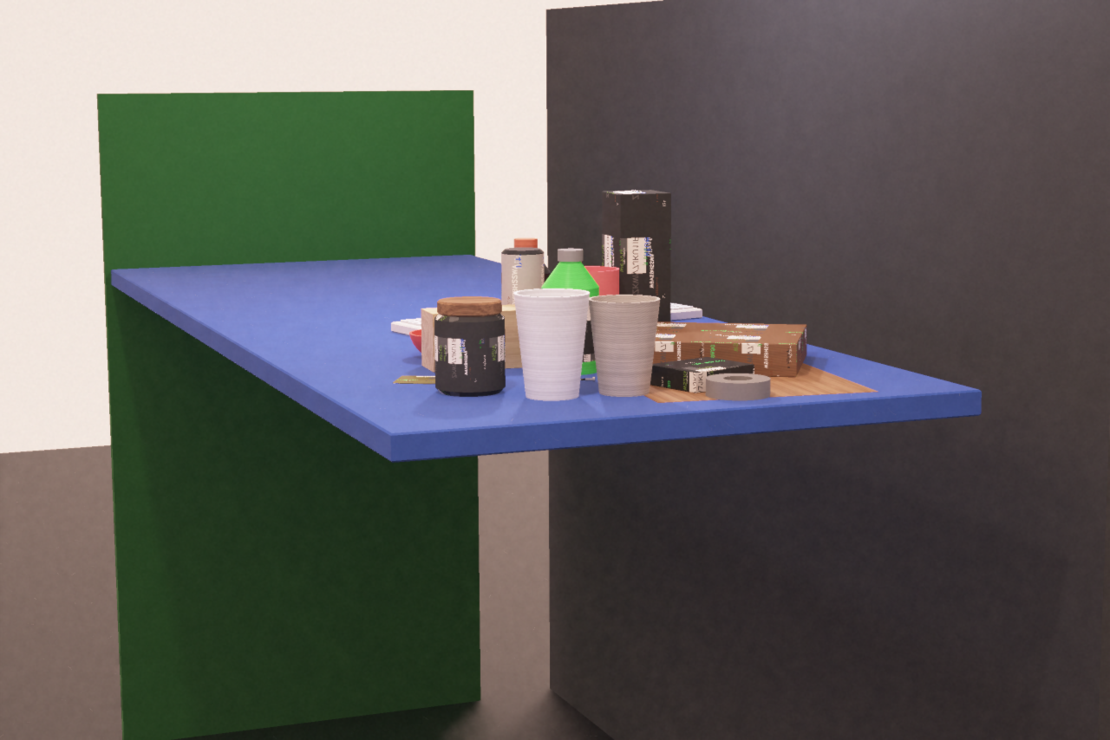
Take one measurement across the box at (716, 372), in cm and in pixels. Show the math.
Actual size ≈ 11.6 cm
Edges: (651, 381), (753, 368)
Size in pixels = √((753 - 651)² + (381 - 368)²) = 103 px
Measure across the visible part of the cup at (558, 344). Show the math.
Actual size ≈ 6.9 cm
Edges: (519, 344), (584, 344)
Size in pixels = 584 - 519 = 65 px
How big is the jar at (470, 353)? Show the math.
Actual size ≈ 10.9 cm
Edges: (470, 296), (470, 396)
Size in pixels = 396 - 296 = 100 px
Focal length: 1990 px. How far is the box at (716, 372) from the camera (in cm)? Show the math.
Depth = focal length · actual size / size in pixels = 1990 · 11.6 / 103 = 224.1 cm
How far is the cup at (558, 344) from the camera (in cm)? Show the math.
Depth = focal length · actual size / size in pixels = 1990 · 6.9 / 65 = 211.2 cm
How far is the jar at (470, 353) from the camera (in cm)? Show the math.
Depth = focal length · actual size / size in pixels = 1990 · 10.9 / 100 = 216.9 cm
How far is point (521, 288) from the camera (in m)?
2.45
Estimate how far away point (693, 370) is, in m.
2.20
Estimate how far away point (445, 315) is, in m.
2.18
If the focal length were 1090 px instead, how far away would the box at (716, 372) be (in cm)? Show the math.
Depth = focal length · actual size / size in pixels = 1090 · 11.6 / 103 = 122.8 cm
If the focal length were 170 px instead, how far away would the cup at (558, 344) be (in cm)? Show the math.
Depth = focal length · actual size / size in pixels = 170 · 6.9 / 65 = 18.0 cm
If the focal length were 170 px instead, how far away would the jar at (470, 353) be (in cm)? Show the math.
Depth = focal length · actual size / size in pixels = 170 · 10.9 / 100 = 18.5 cm
